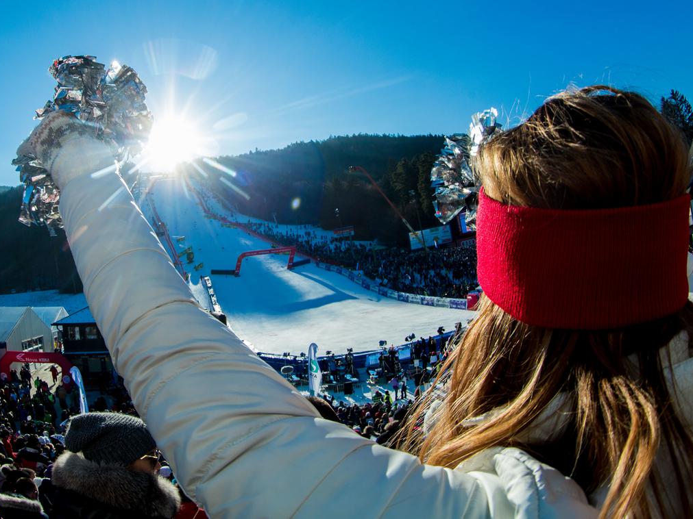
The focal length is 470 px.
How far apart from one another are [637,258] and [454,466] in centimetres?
45

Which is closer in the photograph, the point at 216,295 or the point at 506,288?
the point at 506,288

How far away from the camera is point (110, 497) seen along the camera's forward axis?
1.72 metres

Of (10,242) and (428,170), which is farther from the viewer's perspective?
(10,242)

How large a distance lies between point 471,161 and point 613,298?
44cm

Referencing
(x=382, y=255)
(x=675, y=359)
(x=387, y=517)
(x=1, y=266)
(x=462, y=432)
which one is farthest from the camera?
(x=1, y=266)

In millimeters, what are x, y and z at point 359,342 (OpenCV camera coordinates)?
(540, 3297, 18718)

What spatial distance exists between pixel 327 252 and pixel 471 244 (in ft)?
41.4

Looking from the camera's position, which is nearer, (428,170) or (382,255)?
(382,255)

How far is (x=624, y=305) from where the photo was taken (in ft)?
2.30

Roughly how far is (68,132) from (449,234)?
138 ft

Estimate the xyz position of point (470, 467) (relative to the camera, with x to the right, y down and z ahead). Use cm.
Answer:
(19, 31, 69)

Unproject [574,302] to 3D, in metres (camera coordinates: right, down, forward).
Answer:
(0.36, 0.07, 0.71)

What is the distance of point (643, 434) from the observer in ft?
2.09

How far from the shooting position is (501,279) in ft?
2.61

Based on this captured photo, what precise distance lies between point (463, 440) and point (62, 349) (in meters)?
30.3

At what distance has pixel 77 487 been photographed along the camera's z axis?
5.76 feet

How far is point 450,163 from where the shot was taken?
2370 mm

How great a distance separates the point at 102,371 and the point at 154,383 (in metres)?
24.6

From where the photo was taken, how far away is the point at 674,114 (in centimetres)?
105

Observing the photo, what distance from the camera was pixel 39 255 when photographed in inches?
2229

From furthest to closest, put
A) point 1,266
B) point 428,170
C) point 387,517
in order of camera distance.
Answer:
point 1,266 > point 428,170 > point 387,517

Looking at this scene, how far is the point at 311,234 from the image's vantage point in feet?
185
